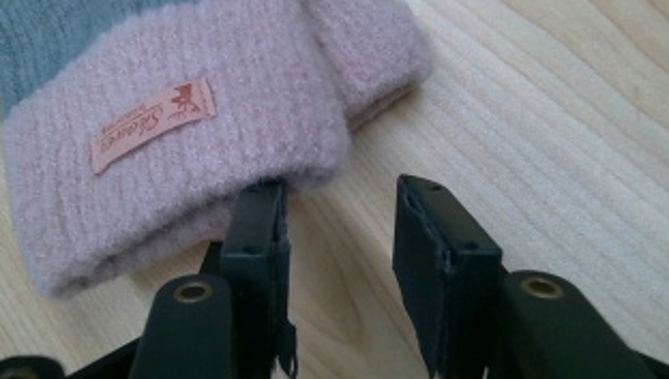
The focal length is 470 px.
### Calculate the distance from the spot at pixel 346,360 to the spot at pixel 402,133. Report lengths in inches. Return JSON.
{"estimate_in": 2.5}

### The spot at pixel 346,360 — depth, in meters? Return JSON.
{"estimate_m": 0.122}

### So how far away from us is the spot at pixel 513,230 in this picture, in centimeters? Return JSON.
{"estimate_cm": 12.8}

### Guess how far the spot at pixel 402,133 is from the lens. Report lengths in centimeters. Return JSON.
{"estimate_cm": 13.5}

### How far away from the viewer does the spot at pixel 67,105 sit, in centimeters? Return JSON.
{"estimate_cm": 11.2}

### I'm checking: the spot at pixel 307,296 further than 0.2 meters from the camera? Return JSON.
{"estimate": false}

